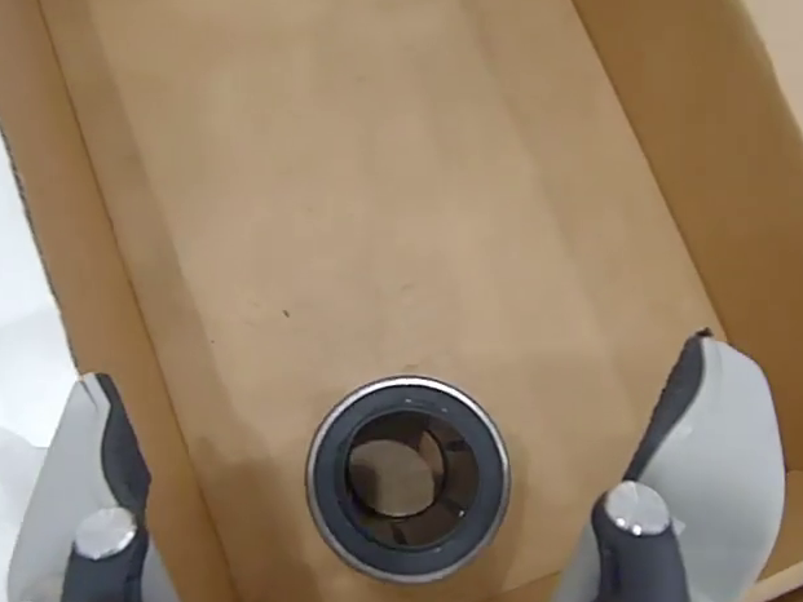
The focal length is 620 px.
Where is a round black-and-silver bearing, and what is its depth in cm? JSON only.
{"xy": [407, 465], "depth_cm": 21.4}
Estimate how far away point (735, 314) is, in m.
0.216
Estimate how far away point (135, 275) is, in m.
0.227
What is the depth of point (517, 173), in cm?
23.2
